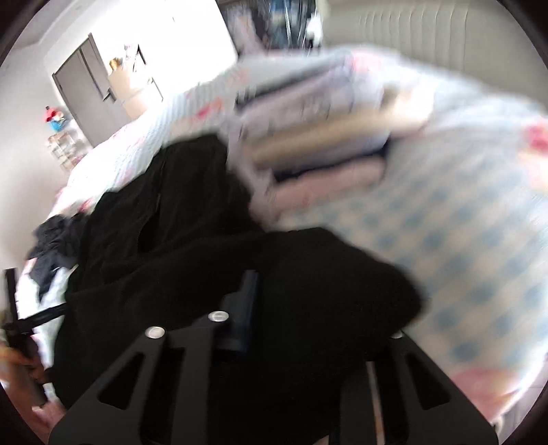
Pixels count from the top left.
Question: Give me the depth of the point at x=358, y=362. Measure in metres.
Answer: 0.063 m

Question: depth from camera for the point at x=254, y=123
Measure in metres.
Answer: 0.236 m

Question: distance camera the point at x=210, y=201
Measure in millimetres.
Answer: 271 mm

